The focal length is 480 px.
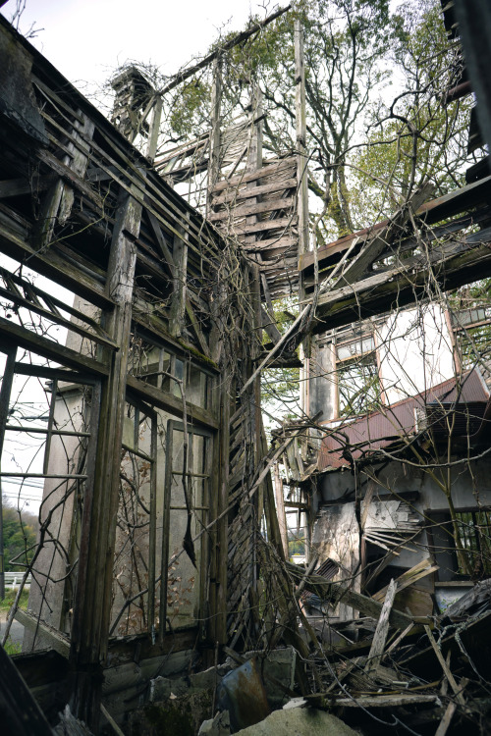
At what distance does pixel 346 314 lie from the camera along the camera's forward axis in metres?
6.39

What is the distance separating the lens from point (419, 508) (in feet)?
34.9

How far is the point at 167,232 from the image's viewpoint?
671 cm

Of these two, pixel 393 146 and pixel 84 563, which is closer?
pixel 84 563

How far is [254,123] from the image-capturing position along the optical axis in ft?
32.8

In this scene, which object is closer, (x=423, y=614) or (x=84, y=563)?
(x=84, y=563)

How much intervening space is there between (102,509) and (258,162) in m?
7.61

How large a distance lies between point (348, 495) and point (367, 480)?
3.43 ft

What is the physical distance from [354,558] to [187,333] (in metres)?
7.12

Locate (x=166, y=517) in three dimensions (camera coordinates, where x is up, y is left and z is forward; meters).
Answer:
(-1.76, 0.93, 5.60)

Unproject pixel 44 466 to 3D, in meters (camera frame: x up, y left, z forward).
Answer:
(-0.98, 1.98, 4.71)

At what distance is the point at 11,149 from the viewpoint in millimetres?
4285

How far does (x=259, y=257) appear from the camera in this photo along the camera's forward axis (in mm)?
8438

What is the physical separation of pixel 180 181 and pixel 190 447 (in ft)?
25.8

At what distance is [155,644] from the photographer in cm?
516

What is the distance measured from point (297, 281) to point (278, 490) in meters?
5.00

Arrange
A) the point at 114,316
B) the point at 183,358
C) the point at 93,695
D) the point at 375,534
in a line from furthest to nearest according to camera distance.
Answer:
the point at 375,534
the point at 183,358
the point at 114,316
the point at 93,695

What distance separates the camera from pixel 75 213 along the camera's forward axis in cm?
502

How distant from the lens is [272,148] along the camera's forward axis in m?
15.8

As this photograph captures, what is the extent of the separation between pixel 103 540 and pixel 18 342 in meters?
1.97

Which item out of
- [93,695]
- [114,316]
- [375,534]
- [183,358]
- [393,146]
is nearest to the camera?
[93,695]

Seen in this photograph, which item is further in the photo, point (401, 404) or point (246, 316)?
point (401, 404)

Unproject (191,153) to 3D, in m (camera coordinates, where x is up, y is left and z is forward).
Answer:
(5.45, 1.36, 12.12)
